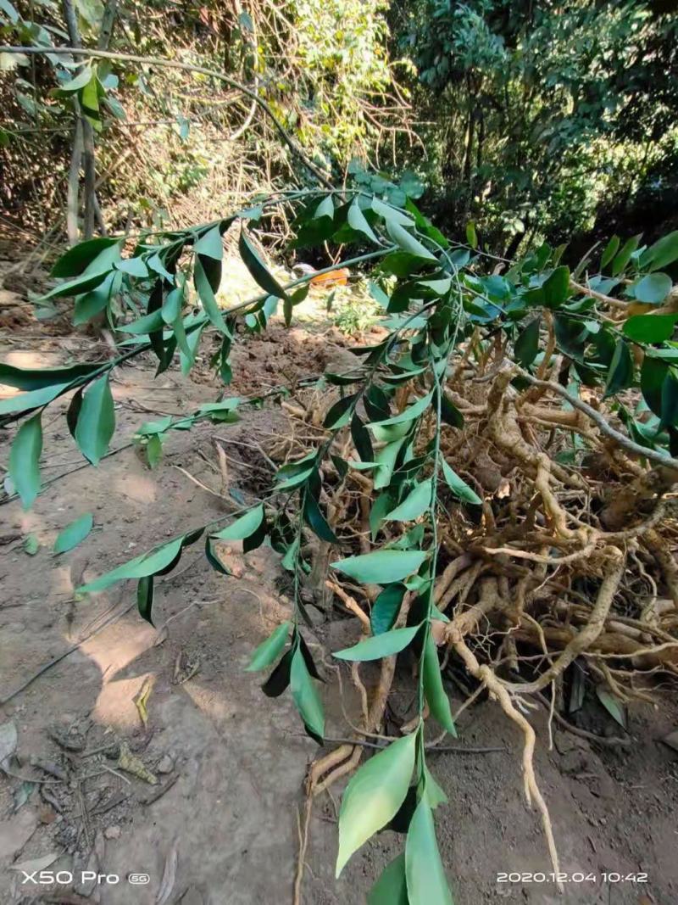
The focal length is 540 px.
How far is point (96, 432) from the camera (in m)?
0.514
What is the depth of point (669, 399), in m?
0.571
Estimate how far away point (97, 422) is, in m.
0.517
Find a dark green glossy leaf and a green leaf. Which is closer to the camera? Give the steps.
Dark green glossy leaf: at (436, 687), depth ≈ 42.2 cm
Green leaf: at (375, 796), depth ≈ 37.1 cm
Compare the depths: 37.1 < 42.2
Answer: green leaf
